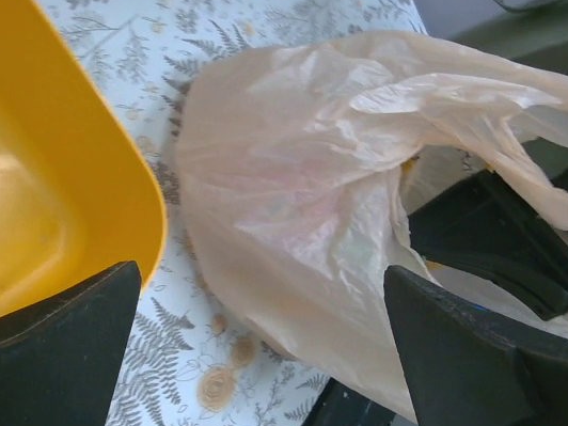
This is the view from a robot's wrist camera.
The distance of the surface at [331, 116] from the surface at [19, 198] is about 0.225 metres.
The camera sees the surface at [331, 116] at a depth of 0.296 metres.
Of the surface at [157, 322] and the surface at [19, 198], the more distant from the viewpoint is the surface at [157, 322].
